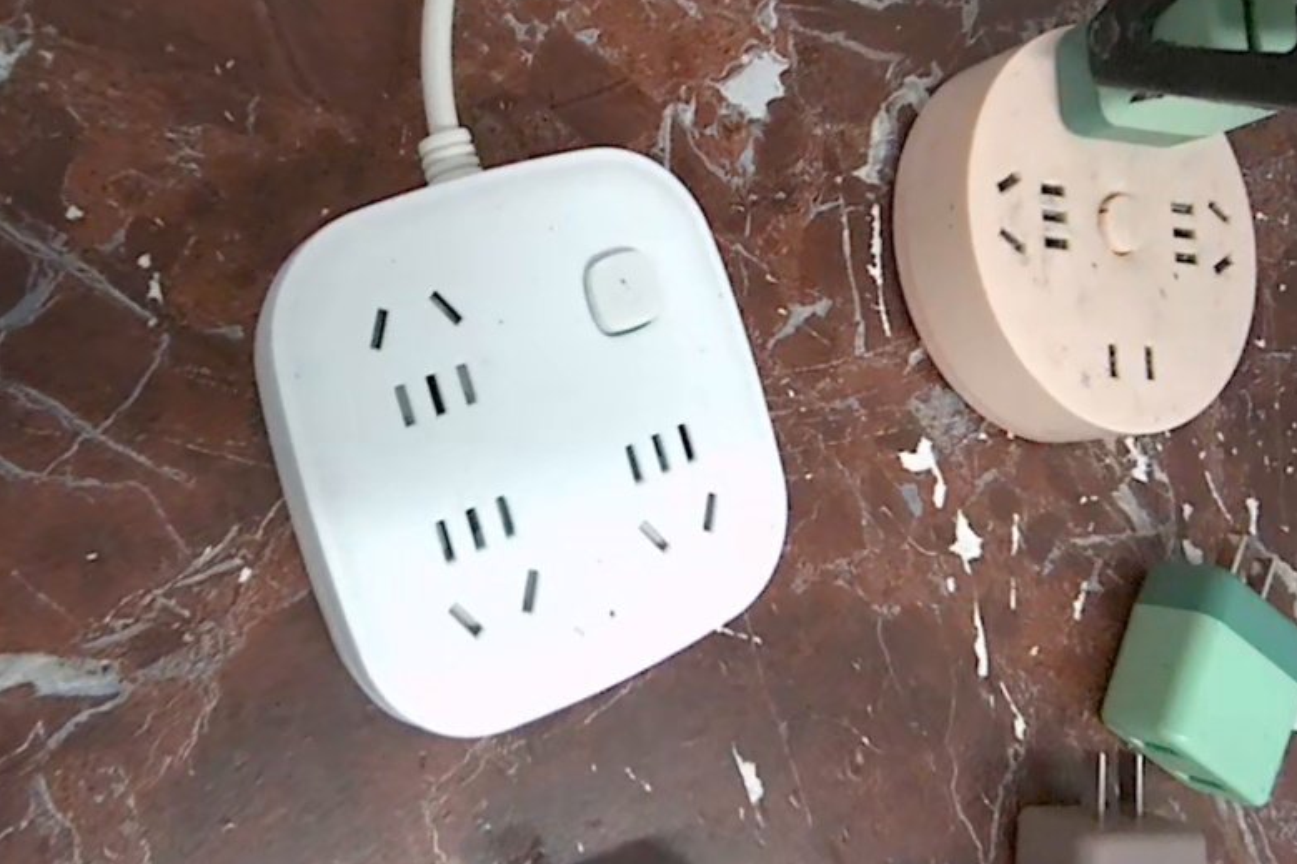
Of the white square power strip at (511, 388) and the green plug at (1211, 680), the smaller one in real life is the green plug.
The answer for where the round pink power strip at (1078, 270) is vertically in the image relative to the green plug is up.
The side of the image the round pink power strip at (1078, 270) must move toward to reach the white square power strip at (511, 388) is the left.
